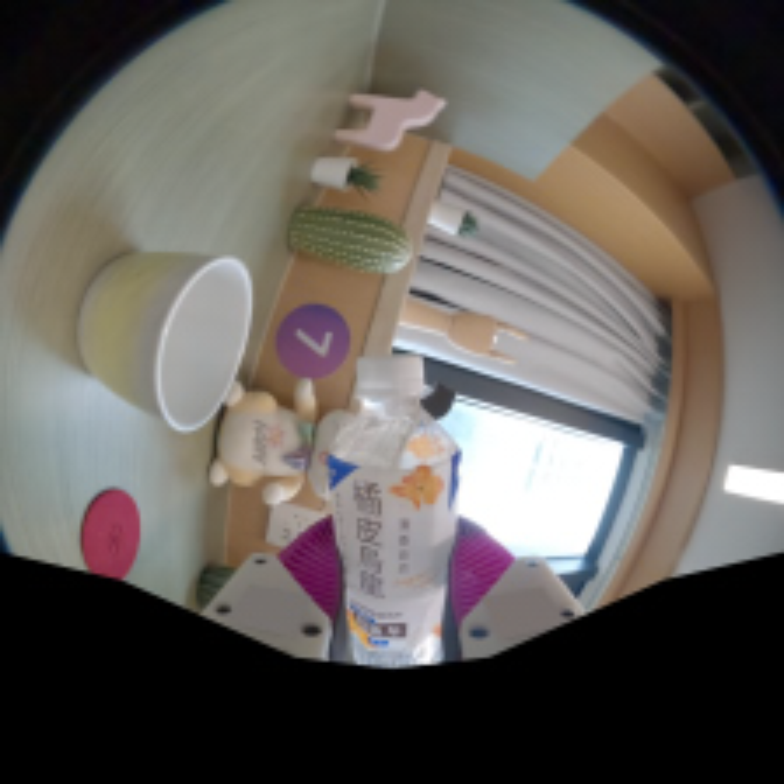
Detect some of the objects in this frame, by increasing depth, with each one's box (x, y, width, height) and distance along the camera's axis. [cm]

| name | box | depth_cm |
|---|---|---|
| white paper cup | [77, 252, 175, 178] | 9.3 |
| green cactus | [196, 567, 38, 42] | 32.6 |
| plush toy | [210, 378, 108, 126] | 34.8 |
| small potted plant | [312, 158, 70, 38] | 36.3 |
| green cactus | [287, 206, 126, 67] | 38.3 |
| white power socket | [266, 504, 63, 46] | 45.6 |
| purple round disc | [276, 304, 74, 74] | 45.8 |
| small potted plant | [427, 200, 53, 38] | 50.6 |
| wooden hand model | [399, 298, 129, 66] | 59.7 |
| white curtain | [396, 168, 272, 256] | 88.0 |
| window | [424, 357, 220, 238] | 121.8 |

